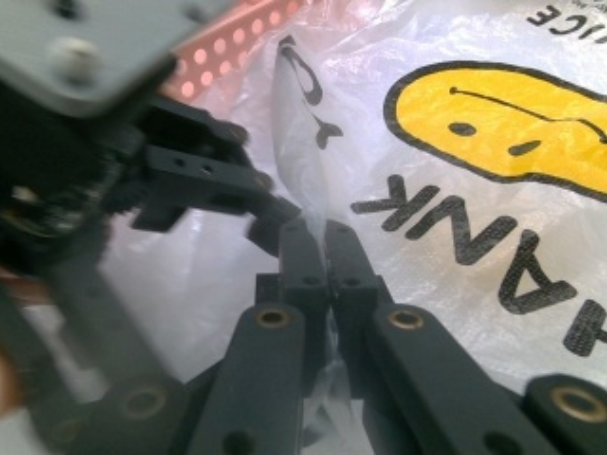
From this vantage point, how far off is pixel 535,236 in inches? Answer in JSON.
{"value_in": 7.7}
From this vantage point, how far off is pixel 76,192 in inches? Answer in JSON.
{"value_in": 3.4}
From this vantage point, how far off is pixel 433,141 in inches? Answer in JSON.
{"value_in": 8.7}
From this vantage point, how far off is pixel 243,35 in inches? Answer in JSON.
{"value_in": 10.4}
